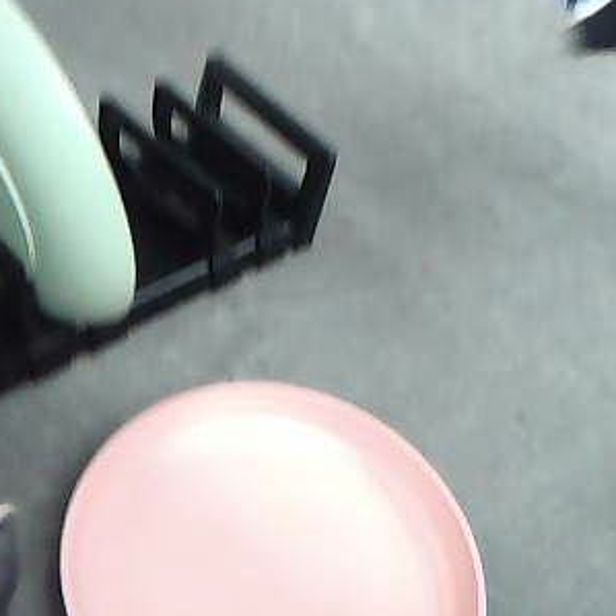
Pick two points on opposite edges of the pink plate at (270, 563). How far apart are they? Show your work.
Physical span ~ 20.0 cm
Edge pixels: (62, 589), (483, 589)
Span in pixels = 483 - 62 = 421 px
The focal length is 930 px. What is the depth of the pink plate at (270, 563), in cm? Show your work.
Depth = focal length * physical span / span in pixels = 930 * 20.0 / 421 = 44.2 cm
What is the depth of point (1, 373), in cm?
49.1
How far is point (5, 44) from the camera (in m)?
0.376
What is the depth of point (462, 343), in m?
0.626
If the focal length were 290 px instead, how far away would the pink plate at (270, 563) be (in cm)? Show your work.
Depth = focal length * physical span / span in pixels = 290 * 20.0 / 421 = 13.8 cm
